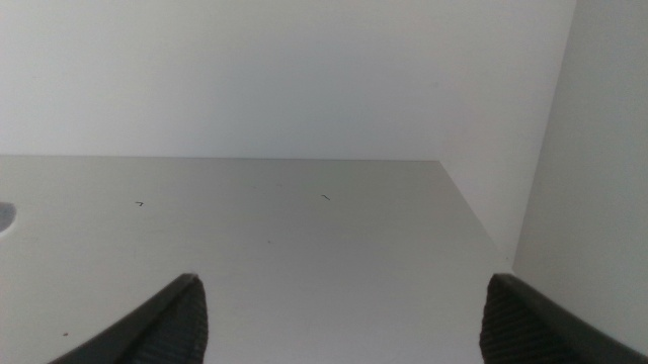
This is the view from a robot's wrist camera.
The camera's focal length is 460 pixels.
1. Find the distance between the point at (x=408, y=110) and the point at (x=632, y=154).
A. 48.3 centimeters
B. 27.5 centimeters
B
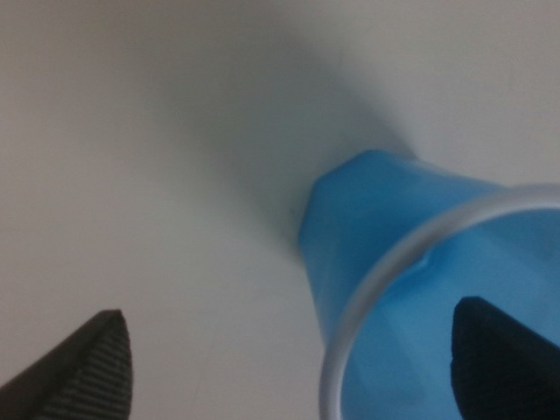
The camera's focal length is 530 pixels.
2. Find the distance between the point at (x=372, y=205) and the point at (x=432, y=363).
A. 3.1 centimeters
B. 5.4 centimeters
B
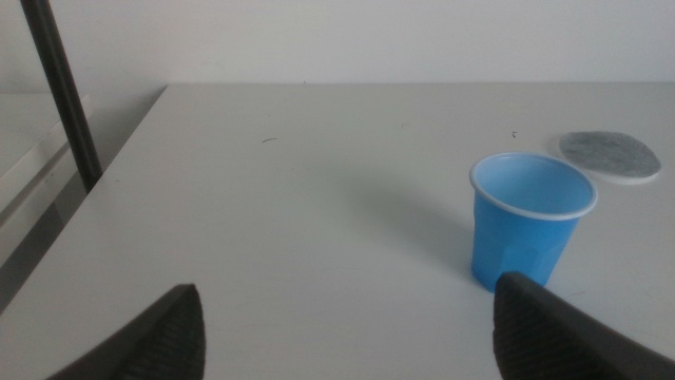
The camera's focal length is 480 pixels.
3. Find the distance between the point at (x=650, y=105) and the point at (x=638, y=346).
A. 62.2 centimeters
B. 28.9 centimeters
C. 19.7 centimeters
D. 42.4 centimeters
A
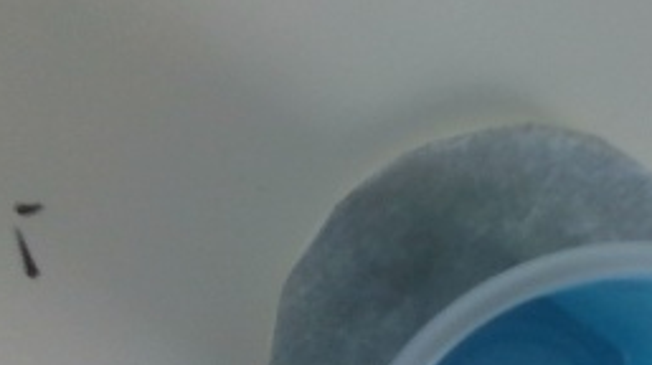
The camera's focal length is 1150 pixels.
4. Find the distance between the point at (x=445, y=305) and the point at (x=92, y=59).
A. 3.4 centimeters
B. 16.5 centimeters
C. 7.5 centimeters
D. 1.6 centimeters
C
